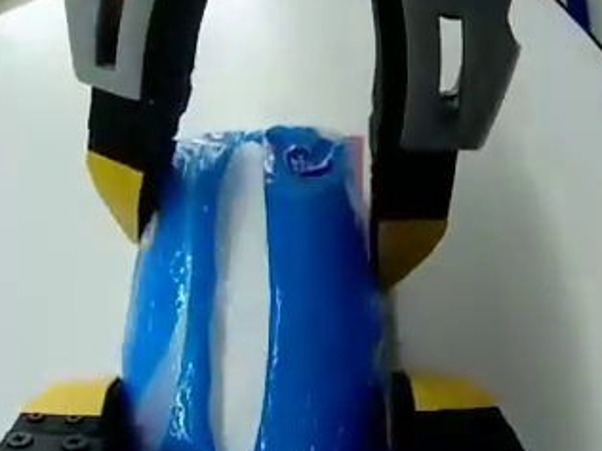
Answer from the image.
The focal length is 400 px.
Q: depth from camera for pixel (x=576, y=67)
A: That's 24.5 centimetres.
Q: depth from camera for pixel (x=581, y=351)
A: That's 14.4 centimetres.
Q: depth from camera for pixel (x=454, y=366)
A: That's 15.0 centimetres.
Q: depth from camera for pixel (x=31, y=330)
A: That's 16.7 centimetres.
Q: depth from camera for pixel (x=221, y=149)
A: That's 13.8 centimetres.
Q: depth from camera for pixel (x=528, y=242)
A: That's 17.5 centimetres.
